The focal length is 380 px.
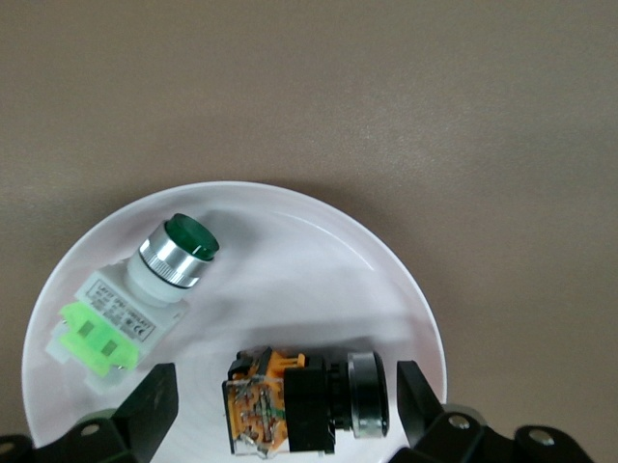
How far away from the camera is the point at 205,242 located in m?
0.152

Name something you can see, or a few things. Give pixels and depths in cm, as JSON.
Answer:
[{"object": "orange switch", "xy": [298, 401], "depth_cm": 15.1}]

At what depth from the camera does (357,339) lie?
0.175 meters

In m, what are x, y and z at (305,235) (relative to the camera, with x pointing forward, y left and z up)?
(0.166, 0.002, -0.001)

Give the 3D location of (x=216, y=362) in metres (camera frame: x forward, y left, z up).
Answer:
(0.179, 0.045, -0.062)

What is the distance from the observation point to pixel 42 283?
0.174m

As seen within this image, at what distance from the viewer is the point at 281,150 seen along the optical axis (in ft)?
0.544

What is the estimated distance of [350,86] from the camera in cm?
16.2

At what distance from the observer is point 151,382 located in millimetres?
131

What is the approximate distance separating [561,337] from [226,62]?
20.0 centimetres

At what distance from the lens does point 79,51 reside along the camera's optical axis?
160 millimetres

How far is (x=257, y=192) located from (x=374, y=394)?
9.6 centimetres

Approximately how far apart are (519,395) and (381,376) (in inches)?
3.13

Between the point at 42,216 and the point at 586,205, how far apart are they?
24.9cm

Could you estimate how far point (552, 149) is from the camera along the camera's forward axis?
16.5 cm
